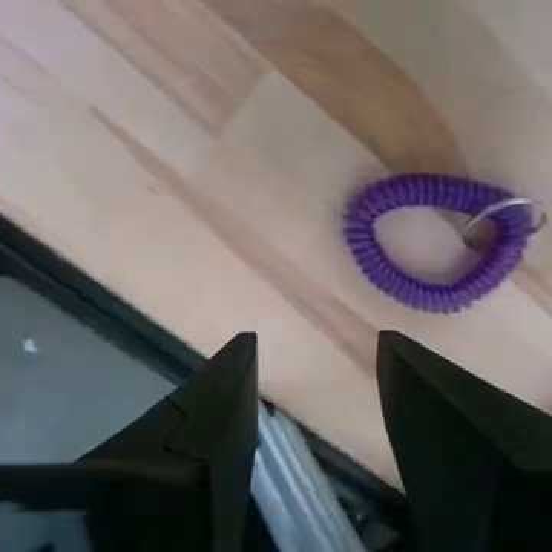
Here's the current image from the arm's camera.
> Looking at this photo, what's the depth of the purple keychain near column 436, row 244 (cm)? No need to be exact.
15 cm
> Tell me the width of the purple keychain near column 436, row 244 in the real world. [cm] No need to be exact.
5 cm
